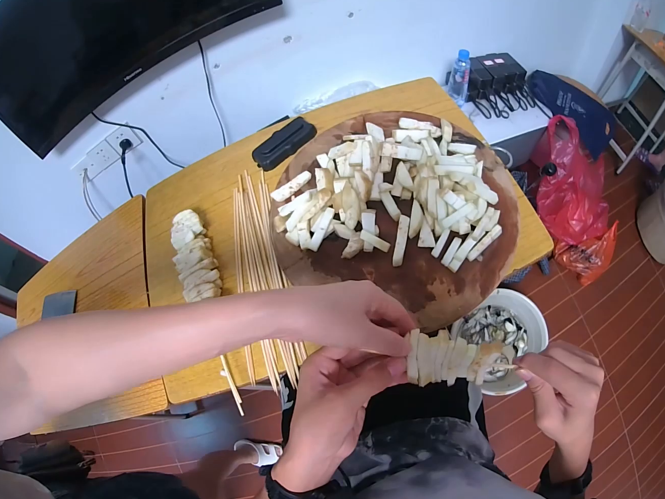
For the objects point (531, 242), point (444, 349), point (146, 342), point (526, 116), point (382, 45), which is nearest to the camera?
point (146, 342)

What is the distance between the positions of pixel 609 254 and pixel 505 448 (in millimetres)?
898

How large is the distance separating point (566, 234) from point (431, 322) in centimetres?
102.6

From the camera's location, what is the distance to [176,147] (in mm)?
809

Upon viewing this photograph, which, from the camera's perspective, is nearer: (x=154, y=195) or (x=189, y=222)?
(x=189, y=222)

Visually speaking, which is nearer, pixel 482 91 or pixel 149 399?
pixel 149 399

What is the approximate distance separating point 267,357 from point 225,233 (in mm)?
195

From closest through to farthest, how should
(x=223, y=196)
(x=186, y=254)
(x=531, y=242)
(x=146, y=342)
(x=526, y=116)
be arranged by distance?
(x=146, y=342)
(x=531, y=242)
(x=186, y=254)
(x=223, y=196)
(x=526, y=116)

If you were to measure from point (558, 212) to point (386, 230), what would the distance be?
0.895 m

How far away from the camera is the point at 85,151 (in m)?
0.636

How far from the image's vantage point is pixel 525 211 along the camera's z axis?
37.9 cm

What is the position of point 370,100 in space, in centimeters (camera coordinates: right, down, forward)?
(6.2, -26.3, 50.4)

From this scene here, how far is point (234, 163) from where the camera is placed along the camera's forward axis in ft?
1.649

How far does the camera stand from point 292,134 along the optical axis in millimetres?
476

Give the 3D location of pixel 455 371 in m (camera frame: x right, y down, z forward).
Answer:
(0.109, 0.110, 0.251)

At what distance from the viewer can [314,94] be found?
2.775 feet

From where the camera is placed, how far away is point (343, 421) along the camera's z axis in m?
0.231

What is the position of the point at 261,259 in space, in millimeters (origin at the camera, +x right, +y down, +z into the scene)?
(-98, 13, 429)

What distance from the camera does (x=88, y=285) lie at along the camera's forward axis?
473 mm

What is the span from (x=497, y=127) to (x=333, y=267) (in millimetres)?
906

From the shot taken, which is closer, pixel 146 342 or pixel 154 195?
pixel 146 342

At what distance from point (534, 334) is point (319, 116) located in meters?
0.973

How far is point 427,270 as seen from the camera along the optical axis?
1.103ft
